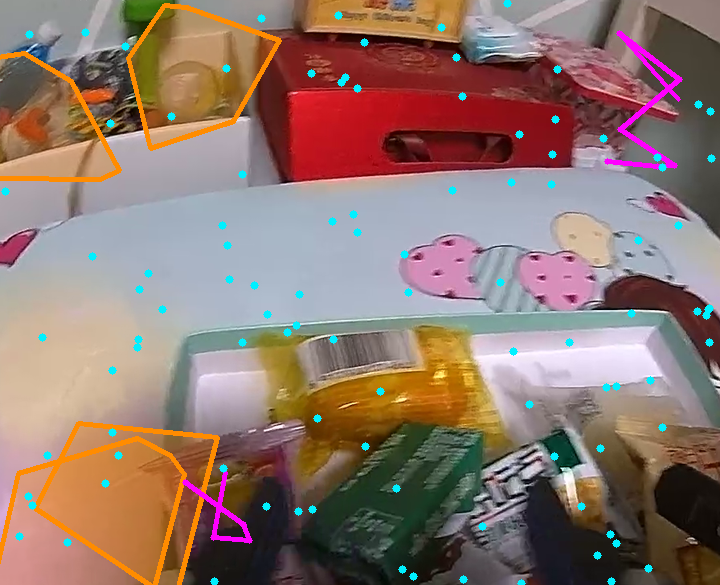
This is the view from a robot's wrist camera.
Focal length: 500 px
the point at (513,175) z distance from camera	433 mm
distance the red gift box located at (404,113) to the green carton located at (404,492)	386 mm
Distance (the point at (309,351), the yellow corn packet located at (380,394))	35 mm
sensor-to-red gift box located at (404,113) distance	456 mm
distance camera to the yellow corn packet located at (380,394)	196 mm
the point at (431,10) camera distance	545 mm
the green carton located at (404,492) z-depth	157 mm
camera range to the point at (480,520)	172 mm
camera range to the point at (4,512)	175 mm
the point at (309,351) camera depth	207 mm
